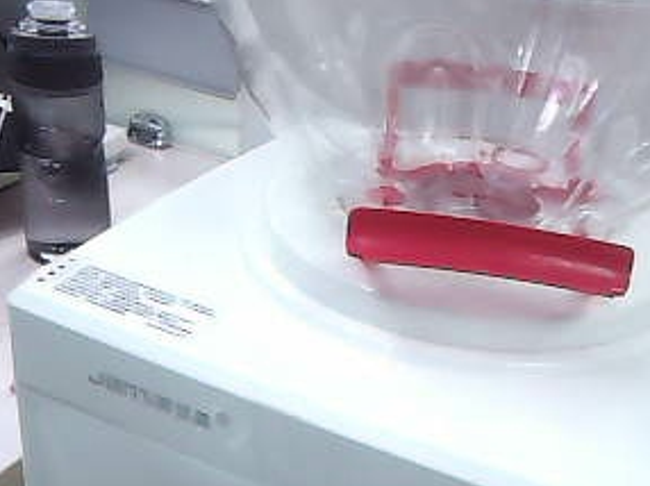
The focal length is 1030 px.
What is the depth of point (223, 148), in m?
1.100
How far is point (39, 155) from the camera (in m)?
0.826
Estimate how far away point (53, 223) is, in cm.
86.0
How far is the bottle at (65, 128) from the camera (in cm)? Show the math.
Physical size ≈ 6.3 cm
Opposite edges: (20, 131), (102, 126)
Size in pixels = √((102 − 20)² + (131 − 126)²) = 82 px
Distance = focal length × physical size / size in pixels = 1030 × 6.3 / 82 = 79.1 cm
